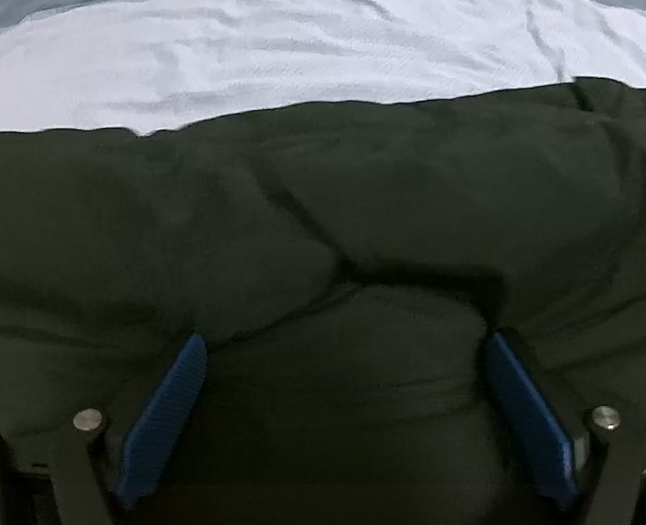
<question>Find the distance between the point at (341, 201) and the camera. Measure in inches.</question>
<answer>4.7 inches or so.</answer>
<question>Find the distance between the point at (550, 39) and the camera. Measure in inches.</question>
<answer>12.0 inches or so.</answer>
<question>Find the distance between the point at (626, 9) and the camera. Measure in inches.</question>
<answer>13.3 inches or so.</answer>
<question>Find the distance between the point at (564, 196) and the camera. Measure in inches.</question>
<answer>4.5 inches or so.</answer>
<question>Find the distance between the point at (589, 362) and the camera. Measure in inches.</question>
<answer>4.3 inches or so.</answer>
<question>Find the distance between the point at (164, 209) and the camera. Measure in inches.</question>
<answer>4.8 inches or so.</answer>
